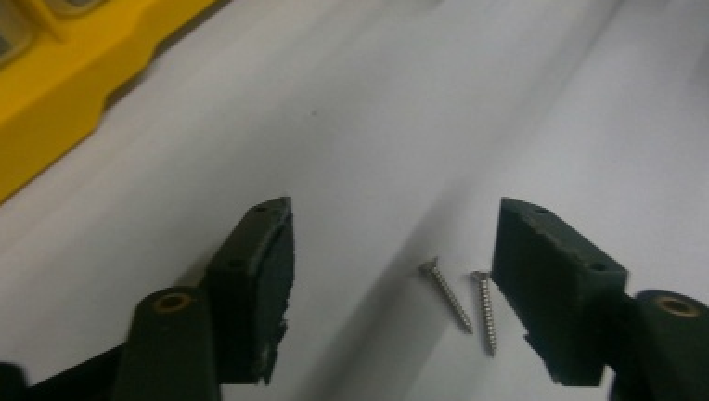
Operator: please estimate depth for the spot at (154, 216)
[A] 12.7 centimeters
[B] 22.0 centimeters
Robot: A
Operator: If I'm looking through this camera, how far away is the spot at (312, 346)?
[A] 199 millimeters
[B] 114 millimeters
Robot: B
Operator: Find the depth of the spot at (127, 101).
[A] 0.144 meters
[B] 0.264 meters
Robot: A
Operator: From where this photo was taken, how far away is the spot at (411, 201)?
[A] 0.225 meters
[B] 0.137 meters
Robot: B
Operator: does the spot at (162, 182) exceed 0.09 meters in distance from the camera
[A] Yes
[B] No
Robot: A
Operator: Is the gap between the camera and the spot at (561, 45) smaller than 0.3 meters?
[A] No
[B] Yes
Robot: B
